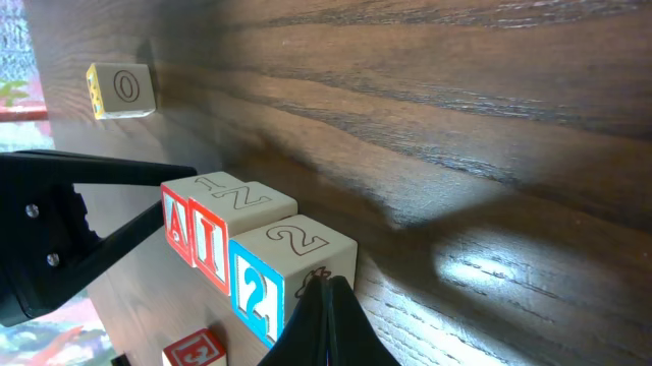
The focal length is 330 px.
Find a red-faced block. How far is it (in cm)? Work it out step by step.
Pixel: (184, 350)
Endpoints: (166, 347), (222, 347)
Size in pixels = 222 − 166 = 56 px
Actual size ≈ 3.5 cm
Depth = focal length × actual size / size in pixels = 330 × 3.5 / 56 = 20.6 cm
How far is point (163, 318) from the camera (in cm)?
30.8
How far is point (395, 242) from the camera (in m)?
0.096
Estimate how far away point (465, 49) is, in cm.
7.2
